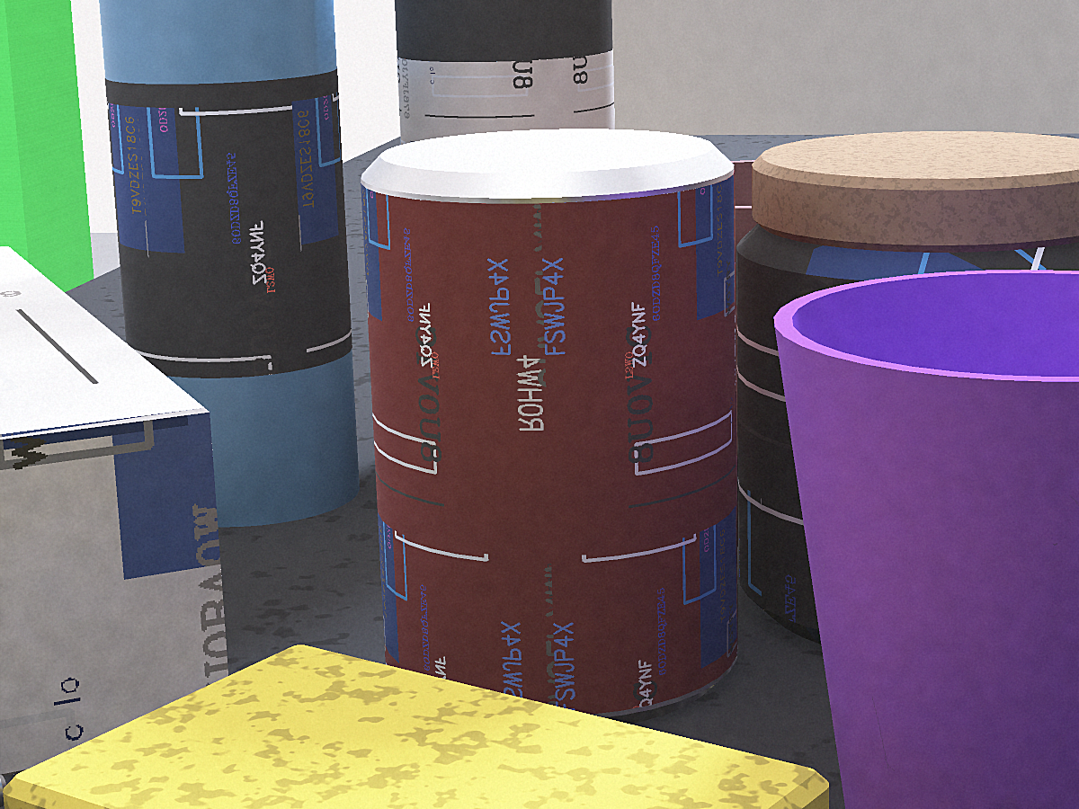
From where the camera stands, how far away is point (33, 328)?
47.4cm

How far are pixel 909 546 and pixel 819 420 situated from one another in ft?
0.080

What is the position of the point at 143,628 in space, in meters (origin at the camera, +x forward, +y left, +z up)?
(0.402, 0.076, -0.043)

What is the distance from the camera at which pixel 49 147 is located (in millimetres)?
3067

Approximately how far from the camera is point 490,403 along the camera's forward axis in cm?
39.2

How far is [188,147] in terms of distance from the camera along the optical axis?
52.3 cm

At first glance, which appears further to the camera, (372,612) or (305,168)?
(305,168)

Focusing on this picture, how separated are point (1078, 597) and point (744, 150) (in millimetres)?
943

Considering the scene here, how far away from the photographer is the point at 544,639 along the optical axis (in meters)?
0.402

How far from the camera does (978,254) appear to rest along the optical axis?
41.7cm

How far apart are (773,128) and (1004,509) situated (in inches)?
191.42

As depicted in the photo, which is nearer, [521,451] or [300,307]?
[521,451]

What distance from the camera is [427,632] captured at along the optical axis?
0.413 meters

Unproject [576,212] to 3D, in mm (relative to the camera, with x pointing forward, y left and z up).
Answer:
(381, -7, 35)

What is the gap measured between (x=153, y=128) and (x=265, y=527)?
10.6cm

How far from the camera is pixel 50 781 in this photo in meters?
0.308

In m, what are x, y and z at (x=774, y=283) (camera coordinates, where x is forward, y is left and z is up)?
(0.435, -0.049, 0.025)

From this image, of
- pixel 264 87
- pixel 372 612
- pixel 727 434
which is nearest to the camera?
pixel 727 434

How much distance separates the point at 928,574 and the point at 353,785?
9.2cm

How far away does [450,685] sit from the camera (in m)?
0.340

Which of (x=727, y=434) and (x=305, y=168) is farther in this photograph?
(x=305, y=168)

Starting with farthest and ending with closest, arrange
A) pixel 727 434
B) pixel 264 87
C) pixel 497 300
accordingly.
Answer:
pixel 264 87
pixel 727 434
pixel 497 300

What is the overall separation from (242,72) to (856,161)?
163 mm
